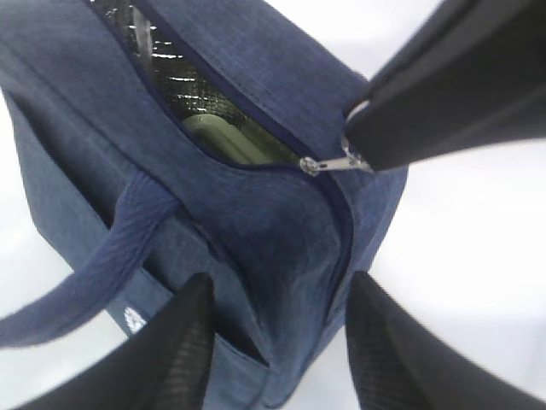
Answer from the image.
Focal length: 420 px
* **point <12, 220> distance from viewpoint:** 12 inches
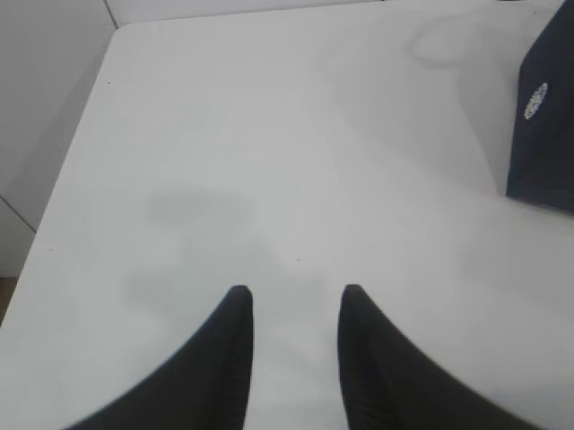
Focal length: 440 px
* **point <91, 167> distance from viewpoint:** 18 inches
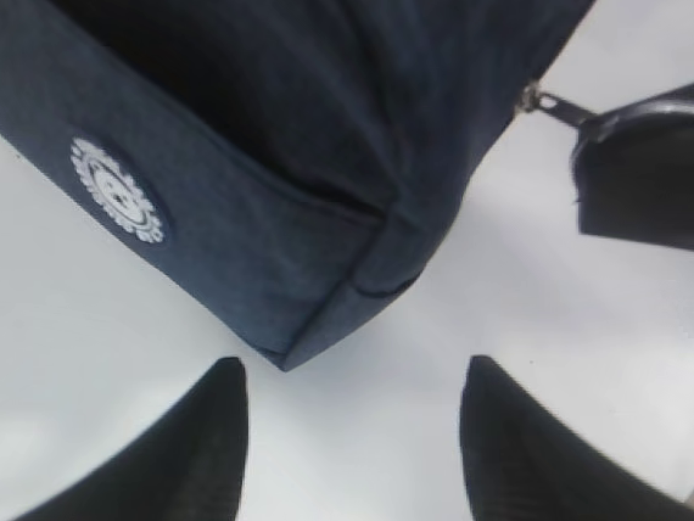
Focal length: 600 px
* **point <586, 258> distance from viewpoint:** 9 inches
